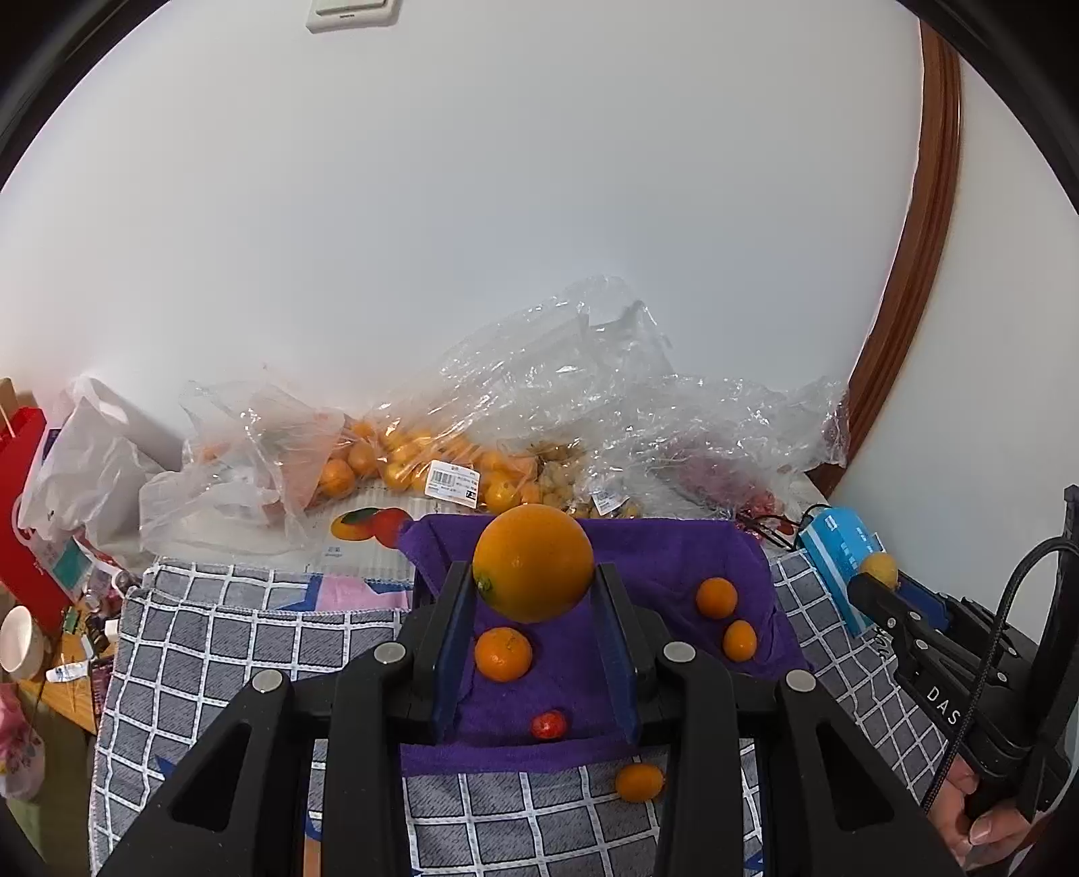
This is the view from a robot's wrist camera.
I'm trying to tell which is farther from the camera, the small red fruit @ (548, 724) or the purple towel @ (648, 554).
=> the purple towel
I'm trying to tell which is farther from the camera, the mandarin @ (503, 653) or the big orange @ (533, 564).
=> the mandarin
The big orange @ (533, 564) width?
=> roughly 3.3 centimeters
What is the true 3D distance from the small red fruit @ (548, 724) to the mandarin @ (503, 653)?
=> roughly 6.0 centimeters
